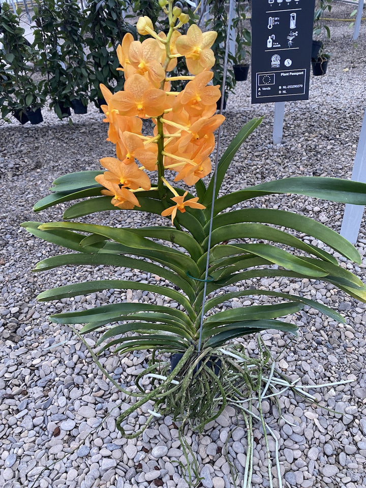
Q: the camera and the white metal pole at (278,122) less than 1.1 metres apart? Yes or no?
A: no
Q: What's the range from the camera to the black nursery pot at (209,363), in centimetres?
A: 102.0
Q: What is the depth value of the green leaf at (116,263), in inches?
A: 34.0
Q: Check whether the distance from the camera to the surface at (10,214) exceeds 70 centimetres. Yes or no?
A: yes
